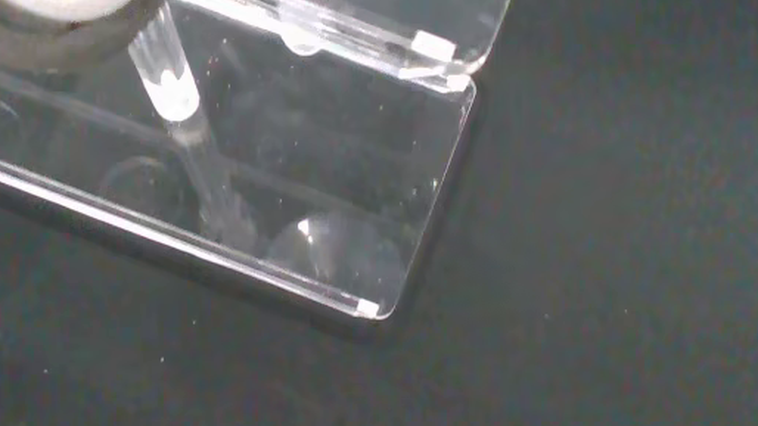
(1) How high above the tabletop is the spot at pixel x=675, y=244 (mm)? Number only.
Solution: 0
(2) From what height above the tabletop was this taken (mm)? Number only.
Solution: 302
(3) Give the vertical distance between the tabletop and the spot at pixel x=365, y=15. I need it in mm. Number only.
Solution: 176
